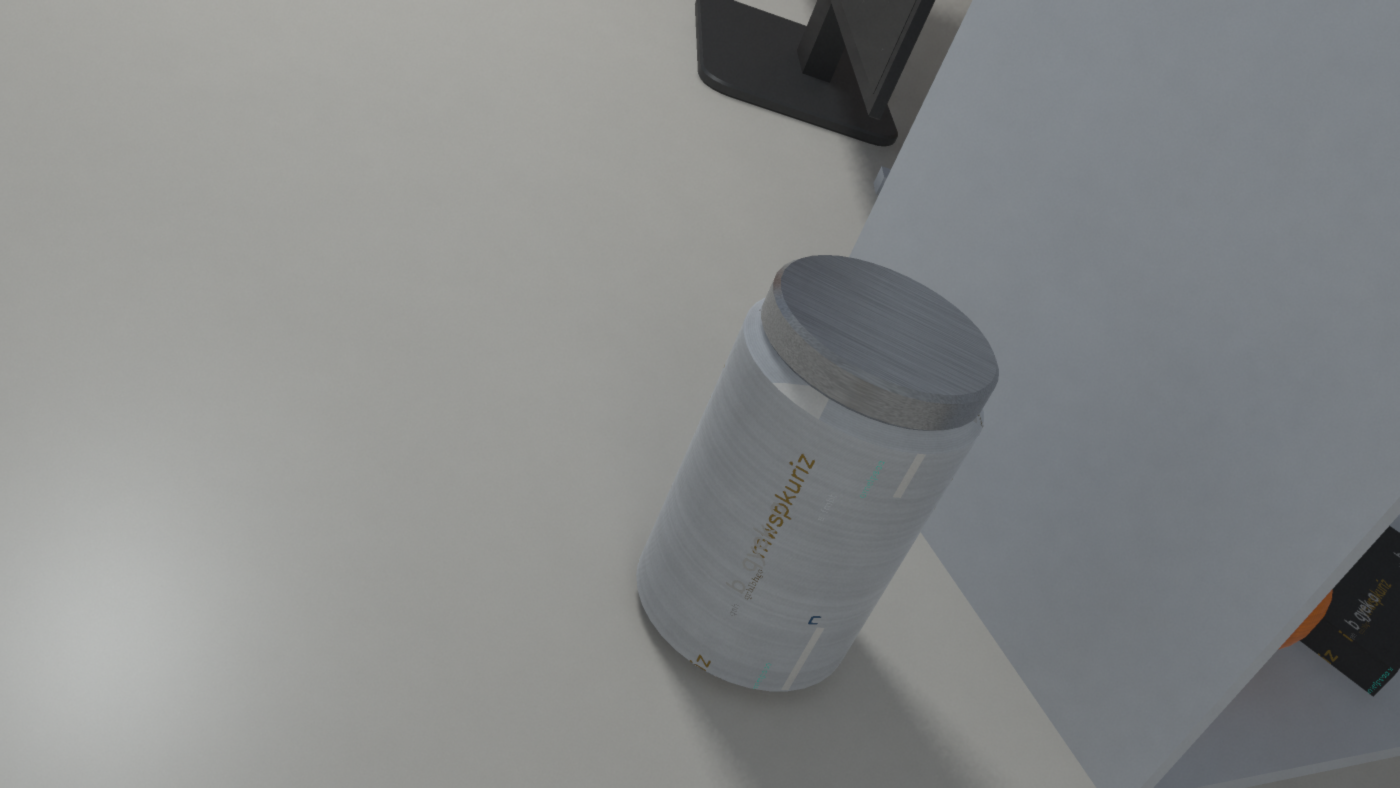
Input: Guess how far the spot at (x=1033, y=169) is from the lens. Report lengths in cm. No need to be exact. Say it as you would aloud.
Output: fifty-two centimetres
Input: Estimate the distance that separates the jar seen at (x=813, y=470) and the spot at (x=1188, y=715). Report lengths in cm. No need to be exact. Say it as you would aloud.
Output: eighteen centimetres
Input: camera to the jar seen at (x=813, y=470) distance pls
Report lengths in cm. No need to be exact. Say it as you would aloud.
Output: thirty-nine centimetres
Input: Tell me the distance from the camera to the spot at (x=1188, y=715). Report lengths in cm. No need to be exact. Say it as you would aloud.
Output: forty-four centimetres
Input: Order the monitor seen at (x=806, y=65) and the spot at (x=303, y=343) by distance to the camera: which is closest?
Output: the spot at (x=303, y=343)
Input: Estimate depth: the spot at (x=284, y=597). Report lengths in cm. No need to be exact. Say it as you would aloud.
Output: forty-two centimetres
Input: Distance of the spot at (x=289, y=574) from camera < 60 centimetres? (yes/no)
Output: yes
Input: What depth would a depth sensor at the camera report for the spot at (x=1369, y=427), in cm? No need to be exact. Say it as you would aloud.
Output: thirty-nine centimetres
